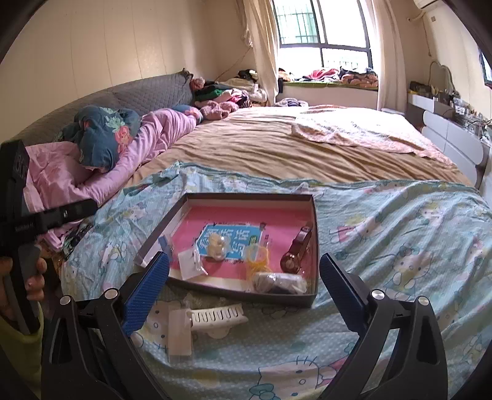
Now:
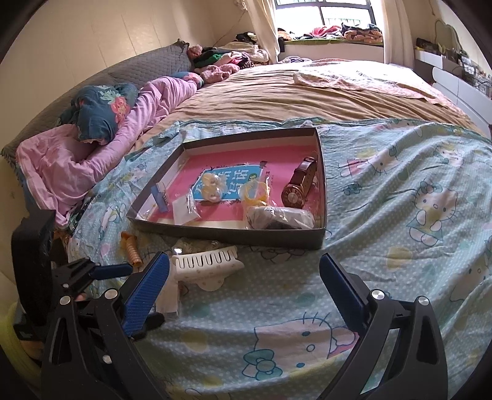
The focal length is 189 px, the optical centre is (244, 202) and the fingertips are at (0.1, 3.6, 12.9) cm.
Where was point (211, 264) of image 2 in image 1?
[222, 319]
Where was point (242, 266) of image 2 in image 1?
[247, 320]
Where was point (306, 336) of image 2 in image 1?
[299, 373]
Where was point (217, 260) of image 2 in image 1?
[227, 316]
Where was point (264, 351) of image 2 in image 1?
[266, 385]
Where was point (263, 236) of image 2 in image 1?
[264, 297]
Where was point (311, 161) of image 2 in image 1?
[307, 231]
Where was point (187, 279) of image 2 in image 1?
[199, 330]
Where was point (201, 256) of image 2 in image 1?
[213, 312]
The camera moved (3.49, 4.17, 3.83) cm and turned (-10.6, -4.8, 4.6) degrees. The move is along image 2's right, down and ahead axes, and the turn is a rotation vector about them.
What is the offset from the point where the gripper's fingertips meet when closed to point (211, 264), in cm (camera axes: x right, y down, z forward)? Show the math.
Same point in image 1: (222, 319)
Lens distortion: large, but it mostly cancels out here
With the camera's turn undone = (222, 319) rotated by (10.6, 4.8, -4.6) degrees = (246, 275)
Shift in x = 246 - 211 = 35 px
Pixels from centre = 246 - 244 = 2 px
Depth = (focal length × move right - pixels from centre × move ahead) / shift = (189 × 3.49 - 2 × 3.83) / 35 = (659.61 - 7.66) / 35 = 651.95 / 35 = 18.6 cm
Right of the camera ≈ -3.4 cm
Down from the camera ≈ 6.4 cm
From the fingertips = (right, down, depth) - fingertips = (-3.4, 6.4, 18.6) - (0.1, 3.6, 12.9) = (-3.5, 2.8, 5.7) cm
Between the fingers? no
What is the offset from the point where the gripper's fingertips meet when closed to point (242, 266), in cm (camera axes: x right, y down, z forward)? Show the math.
Same point in image 1: (247, 320)
Lens distortion: too large to triangulate
Depth ≈ 19.3 cm
Right of the camera ≈ -0.2 cm
Down from the camera ≈ 6.8 cm
From the fingertips = (right, down, depth) - fingertips = (-0.2, 6.8, 19.3) - (0.1, 3.6, 12.9) = (-0.3, 3.2, 6.4) cm
Between the fingers? no
